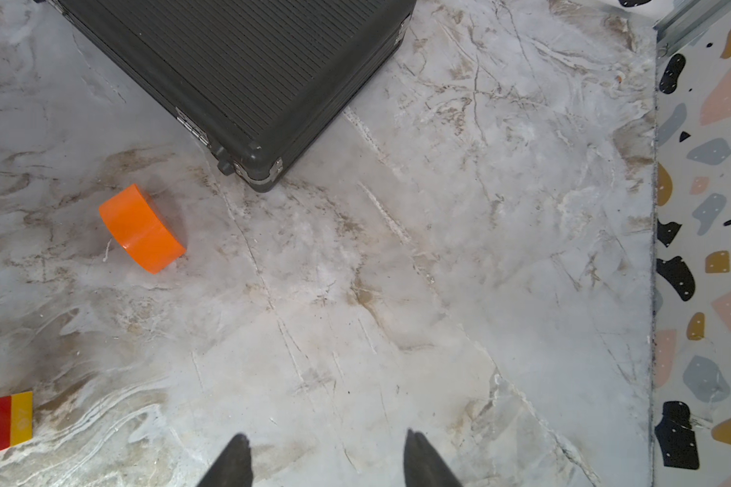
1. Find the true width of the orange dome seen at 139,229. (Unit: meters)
0.032 meters
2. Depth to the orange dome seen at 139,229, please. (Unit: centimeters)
24.3 centimeters
